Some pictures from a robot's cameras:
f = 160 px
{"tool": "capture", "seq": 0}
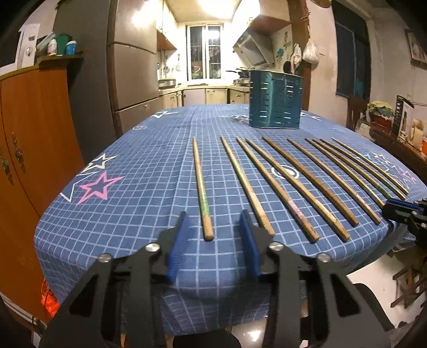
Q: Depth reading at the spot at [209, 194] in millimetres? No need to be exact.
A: Roughly 164 mm.
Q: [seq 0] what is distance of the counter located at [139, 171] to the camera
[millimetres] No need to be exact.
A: Roughly 207 mm.
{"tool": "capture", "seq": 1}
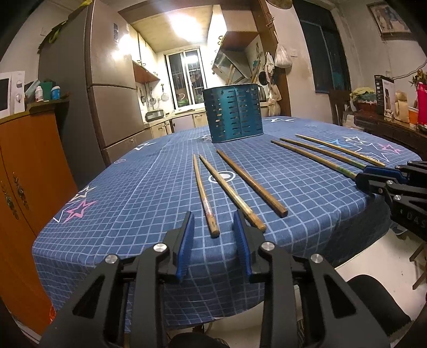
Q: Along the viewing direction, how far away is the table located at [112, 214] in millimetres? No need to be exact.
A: Roughly 175 mm.
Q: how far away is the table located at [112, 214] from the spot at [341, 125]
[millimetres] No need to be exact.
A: Roughly 2048 mm.
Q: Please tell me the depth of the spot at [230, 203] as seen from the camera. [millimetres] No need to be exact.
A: Roughly 160 mm.
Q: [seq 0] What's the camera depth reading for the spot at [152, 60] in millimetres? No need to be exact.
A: Roughly 853 mm.
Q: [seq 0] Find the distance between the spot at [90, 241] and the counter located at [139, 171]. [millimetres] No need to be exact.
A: Roughly 120 mm.
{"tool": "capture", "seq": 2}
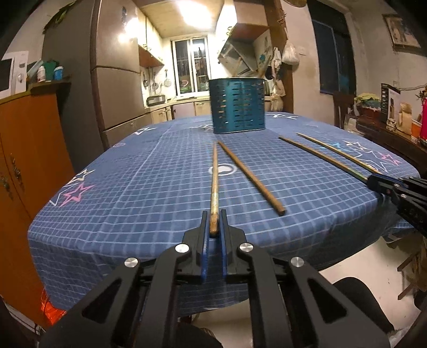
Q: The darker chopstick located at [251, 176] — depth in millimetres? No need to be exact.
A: Roughly 186 mm.
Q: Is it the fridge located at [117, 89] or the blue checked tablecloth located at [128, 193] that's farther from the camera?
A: The fridge.
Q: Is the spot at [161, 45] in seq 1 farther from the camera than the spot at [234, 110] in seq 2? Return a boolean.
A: True
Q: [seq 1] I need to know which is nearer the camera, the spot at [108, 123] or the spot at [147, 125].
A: The spot at [108, 123].
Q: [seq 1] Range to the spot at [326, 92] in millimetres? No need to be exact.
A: Roughly 1311 mm.
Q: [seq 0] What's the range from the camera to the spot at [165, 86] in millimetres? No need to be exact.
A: Roughly 2608 mm.
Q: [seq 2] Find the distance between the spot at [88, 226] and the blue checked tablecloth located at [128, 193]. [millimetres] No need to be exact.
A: Roughly 70 mm.
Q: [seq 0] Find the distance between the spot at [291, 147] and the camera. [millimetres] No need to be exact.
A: Roughly 266 mm.
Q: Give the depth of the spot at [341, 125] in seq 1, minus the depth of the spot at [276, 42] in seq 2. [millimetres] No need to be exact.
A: 231 mm.
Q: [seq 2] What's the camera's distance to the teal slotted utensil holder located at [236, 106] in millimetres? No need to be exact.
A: Roughly 374 mm.
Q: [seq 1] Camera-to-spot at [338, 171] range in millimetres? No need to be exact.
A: Roughly 164 mm.
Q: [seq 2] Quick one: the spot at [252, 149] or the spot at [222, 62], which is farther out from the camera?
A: The spot at [222, 62].
